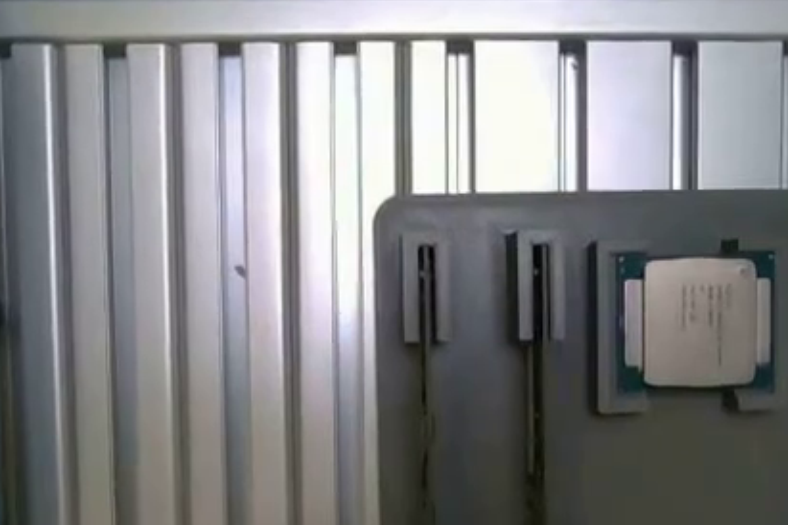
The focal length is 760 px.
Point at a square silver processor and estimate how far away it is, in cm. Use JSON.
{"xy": [696, 324], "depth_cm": 24.8}
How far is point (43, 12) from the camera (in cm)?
26.3
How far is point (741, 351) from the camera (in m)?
0.249
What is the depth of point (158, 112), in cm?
26.6
